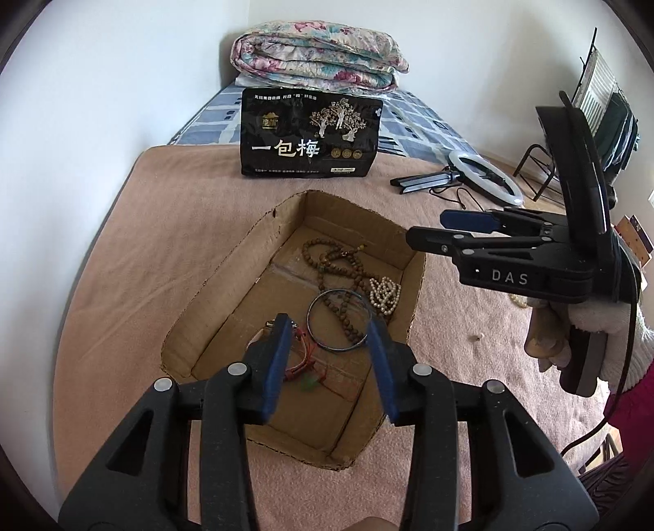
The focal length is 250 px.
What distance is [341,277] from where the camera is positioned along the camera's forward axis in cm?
29.7

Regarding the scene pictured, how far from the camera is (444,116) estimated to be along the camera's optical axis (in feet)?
4.756

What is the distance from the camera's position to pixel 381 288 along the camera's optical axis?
28.5 cm

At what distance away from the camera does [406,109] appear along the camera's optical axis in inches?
36.97

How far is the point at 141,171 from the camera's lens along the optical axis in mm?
361

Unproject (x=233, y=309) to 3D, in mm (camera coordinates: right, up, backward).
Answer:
(-100, -54, -249)

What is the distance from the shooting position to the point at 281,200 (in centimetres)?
37.8

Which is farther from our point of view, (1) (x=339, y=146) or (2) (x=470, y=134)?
(2) (x=470, y=134)

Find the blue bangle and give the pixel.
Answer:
(323, 345)

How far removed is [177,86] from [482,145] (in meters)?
2.078

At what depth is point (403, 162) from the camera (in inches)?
20.62

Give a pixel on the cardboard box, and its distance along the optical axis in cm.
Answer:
[285, 229], 31.1 cm

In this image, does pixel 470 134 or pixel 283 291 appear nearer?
pixel 283 291

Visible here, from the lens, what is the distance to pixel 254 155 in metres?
0.367

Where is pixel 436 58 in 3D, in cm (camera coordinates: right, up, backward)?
(68.2, 125.9, -110.3)

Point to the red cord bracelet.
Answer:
(305,361)

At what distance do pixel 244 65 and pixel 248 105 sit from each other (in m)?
0.696

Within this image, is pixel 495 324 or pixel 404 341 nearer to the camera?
pixel 404 341

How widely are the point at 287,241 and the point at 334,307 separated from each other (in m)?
0.106

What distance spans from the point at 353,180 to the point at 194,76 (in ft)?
2.036
